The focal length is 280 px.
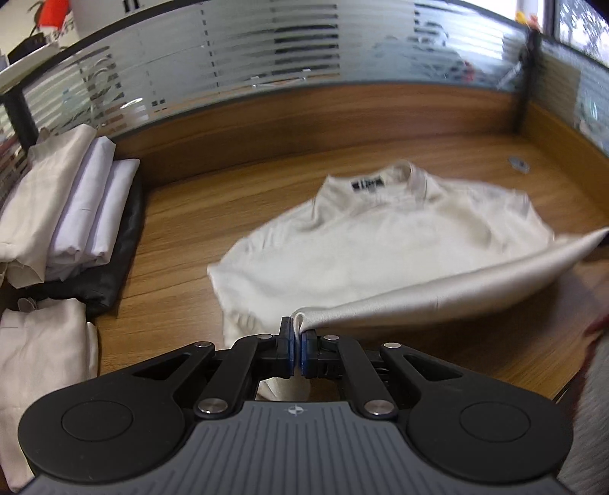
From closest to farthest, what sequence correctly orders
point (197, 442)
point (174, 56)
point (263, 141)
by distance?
1. point (197, 442)
2. point (174, 56)
3. point (263, 141)

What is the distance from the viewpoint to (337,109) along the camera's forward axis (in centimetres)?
48.6

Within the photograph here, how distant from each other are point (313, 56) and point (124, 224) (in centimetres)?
43.8

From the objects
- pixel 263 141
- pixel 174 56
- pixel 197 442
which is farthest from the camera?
pixel 263 141

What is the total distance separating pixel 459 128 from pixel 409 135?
0.154 meters

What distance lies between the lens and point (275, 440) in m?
0.048

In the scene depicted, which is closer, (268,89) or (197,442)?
(197,442)

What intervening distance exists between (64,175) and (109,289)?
0.639ft

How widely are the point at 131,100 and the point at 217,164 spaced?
8.56 inches

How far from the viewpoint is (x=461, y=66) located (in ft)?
1.520

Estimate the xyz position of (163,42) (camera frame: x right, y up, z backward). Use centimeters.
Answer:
(-23.2, 35.5, -34.4)

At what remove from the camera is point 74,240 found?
0.298m

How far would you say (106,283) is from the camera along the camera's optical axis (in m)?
0.338

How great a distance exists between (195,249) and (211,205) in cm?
9.7

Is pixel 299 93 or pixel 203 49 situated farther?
pixel 299 93

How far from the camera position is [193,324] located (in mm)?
323

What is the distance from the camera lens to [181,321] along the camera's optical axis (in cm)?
32.7

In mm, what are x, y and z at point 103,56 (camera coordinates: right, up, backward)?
(-348, 347, -321)

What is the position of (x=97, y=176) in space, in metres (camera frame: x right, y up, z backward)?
(-0.338, 0.126, -0.375)

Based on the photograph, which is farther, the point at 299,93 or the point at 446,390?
the point at 299,93

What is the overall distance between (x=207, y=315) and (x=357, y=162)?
0.375 m

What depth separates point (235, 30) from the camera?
36.2 centimetres

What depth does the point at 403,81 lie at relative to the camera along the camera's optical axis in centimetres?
47.0
